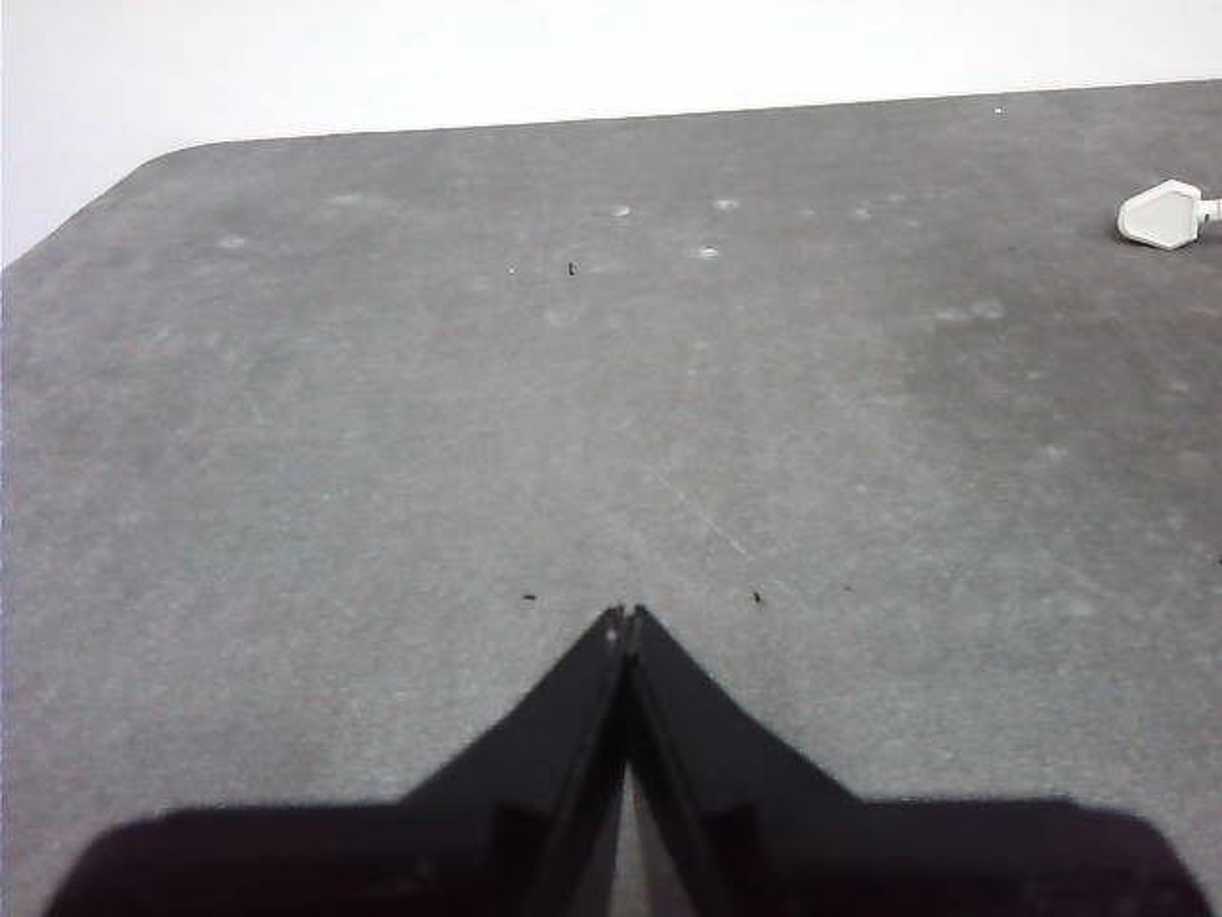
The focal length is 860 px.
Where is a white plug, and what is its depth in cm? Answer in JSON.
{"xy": [1165, 211], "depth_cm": 43.8}
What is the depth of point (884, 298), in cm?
42.0
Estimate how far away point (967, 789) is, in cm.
21.1
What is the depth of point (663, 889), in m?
0.097
